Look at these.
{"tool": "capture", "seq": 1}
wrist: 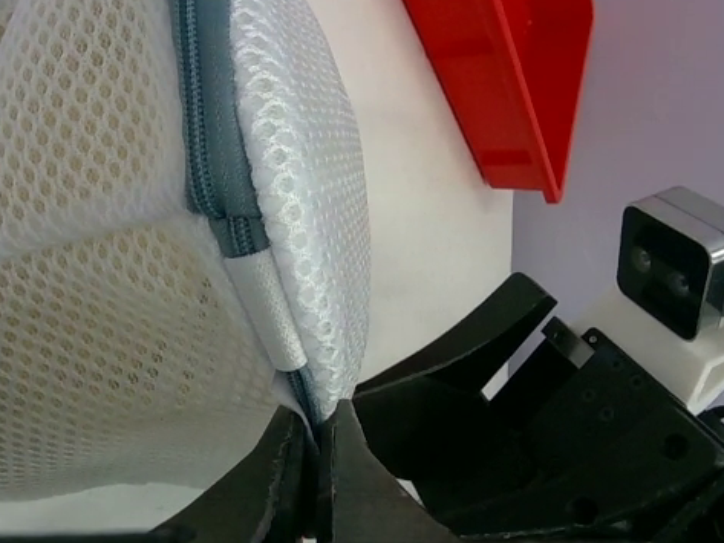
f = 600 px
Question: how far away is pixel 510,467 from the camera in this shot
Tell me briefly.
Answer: It's about 22.4 cm away.

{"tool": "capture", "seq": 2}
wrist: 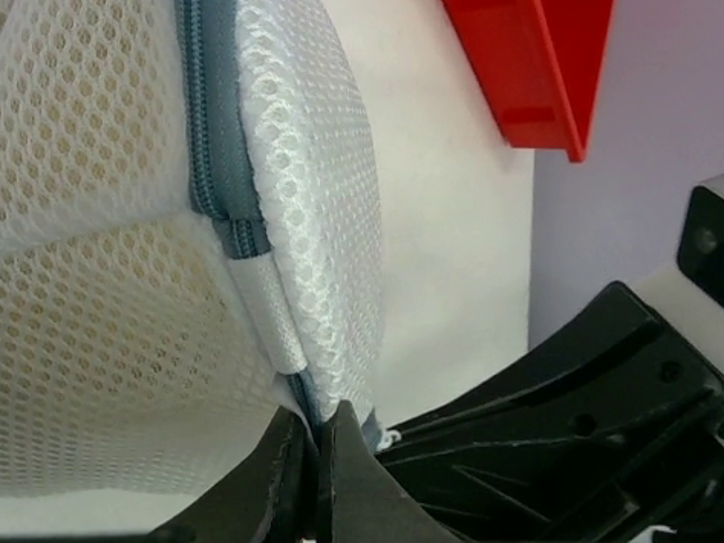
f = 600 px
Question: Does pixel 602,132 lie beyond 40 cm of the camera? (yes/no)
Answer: yes

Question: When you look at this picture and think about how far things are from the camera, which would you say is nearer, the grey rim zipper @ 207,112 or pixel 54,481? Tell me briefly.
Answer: the grey rim zipper @ 207,112

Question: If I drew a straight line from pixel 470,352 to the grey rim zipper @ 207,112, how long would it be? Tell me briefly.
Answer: Somewhere around 52.4 cm.

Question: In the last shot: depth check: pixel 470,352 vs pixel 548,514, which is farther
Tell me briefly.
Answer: Pixel 470,352, by depth.

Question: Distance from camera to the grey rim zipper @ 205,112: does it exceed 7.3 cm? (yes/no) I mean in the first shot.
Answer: yes

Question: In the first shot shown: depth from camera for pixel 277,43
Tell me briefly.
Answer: Pixel 277,43 sits about 11.3 cm away.

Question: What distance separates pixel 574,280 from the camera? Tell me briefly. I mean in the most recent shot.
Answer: It's 77.1 cm away.

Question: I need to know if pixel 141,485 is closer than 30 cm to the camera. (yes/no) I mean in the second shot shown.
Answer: yes

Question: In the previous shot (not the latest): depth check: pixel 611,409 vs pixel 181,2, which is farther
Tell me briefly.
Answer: Pixel 611,409 is the farther one.

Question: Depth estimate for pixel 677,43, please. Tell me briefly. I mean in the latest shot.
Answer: Roughly 67.8 cm from the viewpoint.

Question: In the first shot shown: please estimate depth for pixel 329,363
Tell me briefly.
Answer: 12.4 cm.

